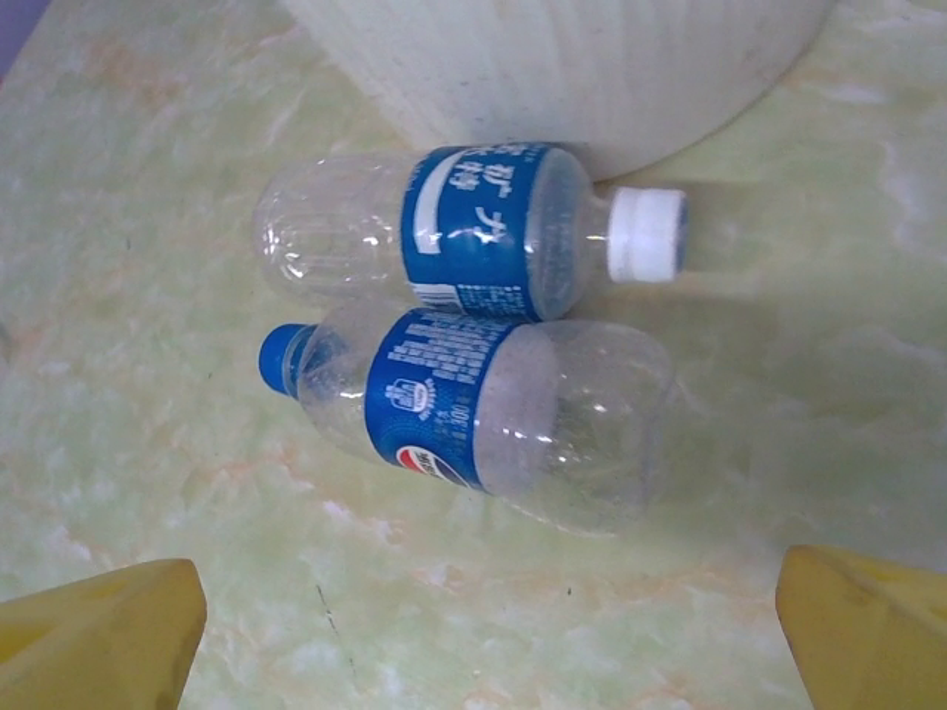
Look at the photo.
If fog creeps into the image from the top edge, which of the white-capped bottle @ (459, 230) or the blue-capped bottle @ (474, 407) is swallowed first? The white-capped bottle
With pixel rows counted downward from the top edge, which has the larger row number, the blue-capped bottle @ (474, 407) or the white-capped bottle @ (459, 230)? The blue-capped bottle
